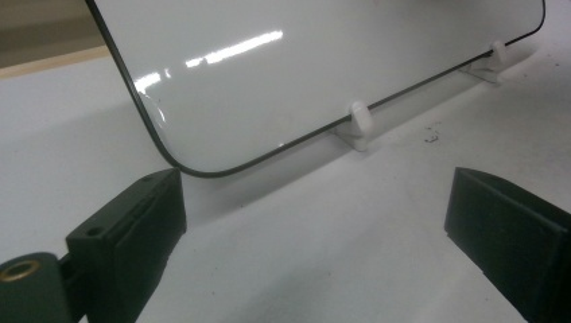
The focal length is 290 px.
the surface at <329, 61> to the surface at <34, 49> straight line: 51 inches.
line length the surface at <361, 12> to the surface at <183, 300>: 8 inches.
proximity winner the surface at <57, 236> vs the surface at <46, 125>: The surface at <57, 236>.
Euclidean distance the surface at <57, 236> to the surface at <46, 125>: 5 inches.
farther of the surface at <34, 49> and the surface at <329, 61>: The surface at <34, 49>.
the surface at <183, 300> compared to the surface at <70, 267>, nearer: The surface at <70, 267>.
